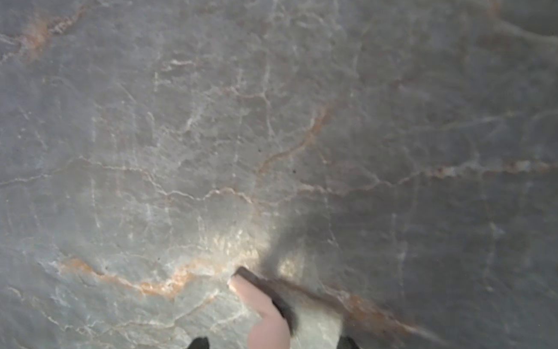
Operator: If I'm looking through this camera, how far away is pixel [266, 27]? A rough figure will do. Don't use digits.
Robot: nine centimetres
Operator: From the camera, how far is pixel [536, 321]? A rough figure will do. Don't use digits.
Robot: eight centimetres
Operator: i need the depth for pixel [511, 146]
A rough figure will do. Don't use digits.
Robot: seven centimetres
